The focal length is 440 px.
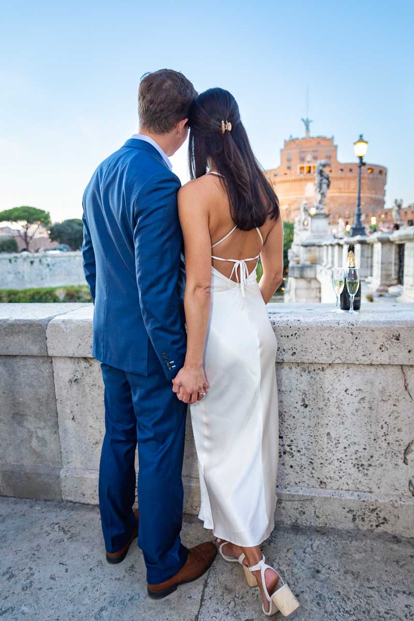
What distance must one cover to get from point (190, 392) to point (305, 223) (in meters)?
25.9

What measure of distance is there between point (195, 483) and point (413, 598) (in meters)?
0.99

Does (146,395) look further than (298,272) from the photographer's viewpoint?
No

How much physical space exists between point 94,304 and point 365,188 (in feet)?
239

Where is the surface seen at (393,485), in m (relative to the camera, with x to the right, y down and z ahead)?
(0.83, 0.78, 1.95)

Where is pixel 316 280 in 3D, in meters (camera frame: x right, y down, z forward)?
(4.41, -1.20, 17.55)

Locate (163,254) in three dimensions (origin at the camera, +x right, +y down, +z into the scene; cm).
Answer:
(-14, -18, 137)

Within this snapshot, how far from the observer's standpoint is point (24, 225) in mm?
63781

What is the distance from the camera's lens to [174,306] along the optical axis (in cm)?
143

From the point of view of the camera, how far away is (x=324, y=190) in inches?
726

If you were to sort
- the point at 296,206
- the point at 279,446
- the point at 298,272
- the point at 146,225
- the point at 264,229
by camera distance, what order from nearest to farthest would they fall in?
the point at 146,225 → the point at 264,229 → the point at 279,446 → the point at 298,272 → the point at 296,206

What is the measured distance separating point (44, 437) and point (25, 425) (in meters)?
0.12

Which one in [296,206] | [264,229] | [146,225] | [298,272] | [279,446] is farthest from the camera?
[296,206]

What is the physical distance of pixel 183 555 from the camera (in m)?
1.73

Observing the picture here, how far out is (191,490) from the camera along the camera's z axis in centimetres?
213

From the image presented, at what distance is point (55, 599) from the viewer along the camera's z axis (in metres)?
1.64

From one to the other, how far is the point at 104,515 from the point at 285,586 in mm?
763

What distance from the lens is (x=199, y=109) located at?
149 cm

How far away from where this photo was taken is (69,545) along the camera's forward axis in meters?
1.93

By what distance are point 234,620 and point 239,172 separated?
61.3 inches

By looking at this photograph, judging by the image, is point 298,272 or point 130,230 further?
point 298,272

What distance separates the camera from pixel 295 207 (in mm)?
65312
